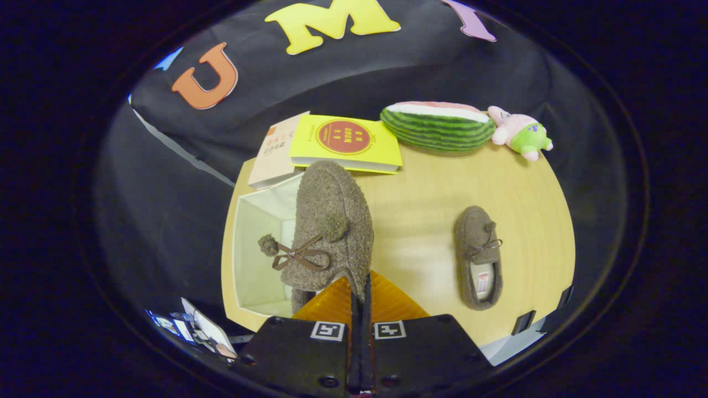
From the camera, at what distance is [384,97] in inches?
20.36

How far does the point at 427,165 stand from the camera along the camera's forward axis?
17.28 inches

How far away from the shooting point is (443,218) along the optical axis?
0.360m

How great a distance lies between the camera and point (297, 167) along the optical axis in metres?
0.402

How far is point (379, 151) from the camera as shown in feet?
1.343

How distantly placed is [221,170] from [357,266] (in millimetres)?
1095

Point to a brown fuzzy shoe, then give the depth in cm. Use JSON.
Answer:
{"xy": [332, 221], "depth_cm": 13.3}

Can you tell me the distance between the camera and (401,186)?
1.401 ft

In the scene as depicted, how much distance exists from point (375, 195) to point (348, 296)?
0.347m

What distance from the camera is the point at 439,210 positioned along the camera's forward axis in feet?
1.221

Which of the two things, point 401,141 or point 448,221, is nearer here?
point 448,221

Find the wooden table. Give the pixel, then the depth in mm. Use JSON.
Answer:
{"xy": [420, 221], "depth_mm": 371}

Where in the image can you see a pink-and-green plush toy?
(522,135)

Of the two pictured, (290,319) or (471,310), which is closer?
(290,319)

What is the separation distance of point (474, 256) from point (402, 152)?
14.36 inches

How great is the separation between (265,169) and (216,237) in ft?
2.557

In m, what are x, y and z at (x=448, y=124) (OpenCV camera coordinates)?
(0.195, -0.193, 0.320)

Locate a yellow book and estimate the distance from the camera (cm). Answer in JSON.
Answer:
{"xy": [345, 143], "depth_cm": 39.9}

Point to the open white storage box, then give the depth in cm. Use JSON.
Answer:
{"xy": [254, 243], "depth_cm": 32.9}

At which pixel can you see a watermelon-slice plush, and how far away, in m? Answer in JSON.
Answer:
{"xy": [437, 127], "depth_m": 0.335}

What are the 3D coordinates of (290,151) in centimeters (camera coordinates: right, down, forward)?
(-15.3, -12.7, 36.3)

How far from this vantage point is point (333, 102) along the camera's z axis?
53.6cm

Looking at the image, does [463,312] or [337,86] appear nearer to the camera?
[463,312]
